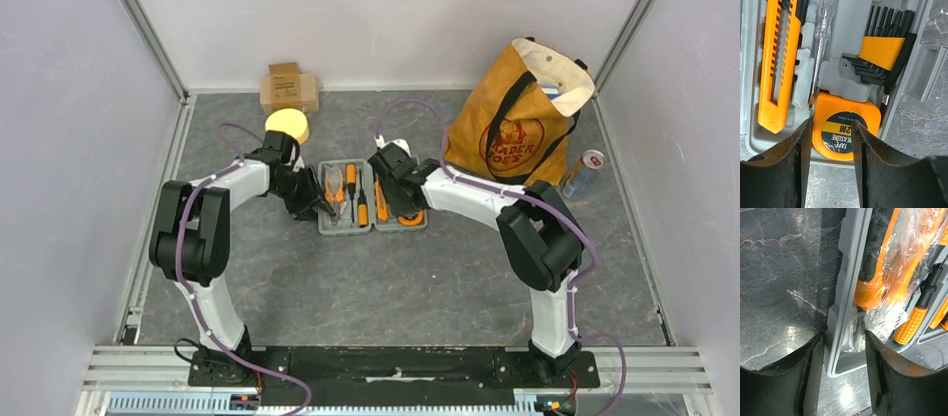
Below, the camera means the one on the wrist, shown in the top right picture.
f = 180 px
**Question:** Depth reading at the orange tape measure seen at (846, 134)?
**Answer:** The depth is 15.6 centimetres.

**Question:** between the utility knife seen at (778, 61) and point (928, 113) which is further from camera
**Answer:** Point (928, 113) is the more distant one.

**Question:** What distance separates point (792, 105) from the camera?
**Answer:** 15.9 centimetres.

